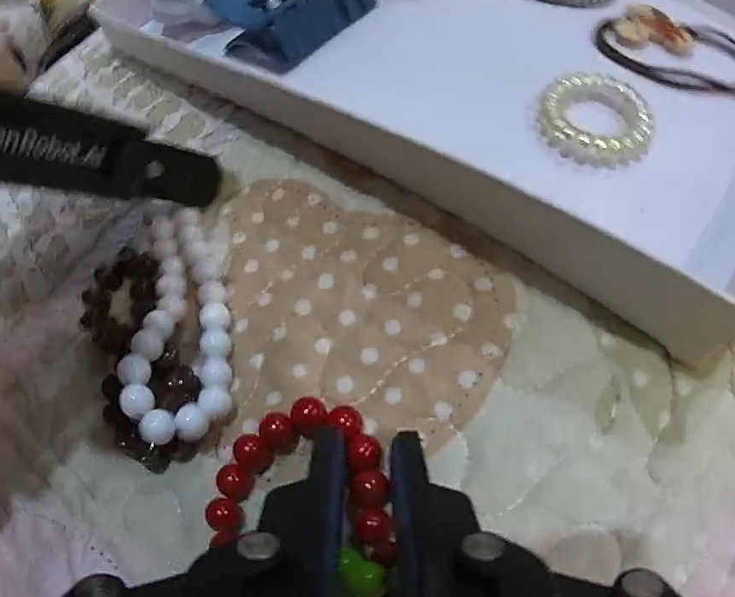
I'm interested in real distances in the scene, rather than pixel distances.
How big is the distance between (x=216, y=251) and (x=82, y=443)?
0.08 m

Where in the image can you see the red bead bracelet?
(296, 436)

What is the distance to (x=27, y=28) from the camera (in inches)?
10.83

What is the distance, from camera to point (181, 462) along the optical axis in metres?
0.14

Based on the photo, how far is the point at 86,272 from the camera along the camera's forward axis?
0.594 ft

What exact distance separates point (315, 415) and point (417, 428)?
1.05 inches

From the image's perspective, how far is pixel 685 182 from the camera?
0.15 metres

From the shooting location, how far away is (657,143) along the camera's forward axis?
0.16 metres

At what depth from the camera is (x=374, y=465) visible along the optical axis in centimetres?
12.4

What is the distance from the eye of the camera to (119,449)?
143mm

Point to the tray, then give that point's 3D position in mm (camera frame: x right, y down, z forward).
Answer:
(678,275), at (69, -6, 101)

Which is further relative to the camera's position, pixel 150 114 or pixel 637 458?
pixel 150 114

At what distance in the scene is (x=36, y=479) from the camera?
0.469 ft

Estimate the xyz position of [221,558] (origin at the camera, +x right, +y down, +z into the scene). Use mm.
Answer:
(-23, 41, 72)

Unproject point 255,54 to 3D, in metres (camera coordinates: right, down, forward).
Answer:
(-0.051, -0.113, 0.217)

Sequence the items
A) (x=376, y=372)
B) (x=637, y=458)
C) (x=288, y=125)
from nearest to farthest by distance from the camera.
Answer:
(x=637, y=458), (x=376, y=372), (x=288, y=125)

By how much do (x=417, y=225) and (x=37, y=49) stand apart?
328mm

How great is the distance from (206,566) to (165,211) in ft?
0.48

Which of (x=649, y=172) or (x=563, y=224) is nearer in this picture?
(x=563, y=224)
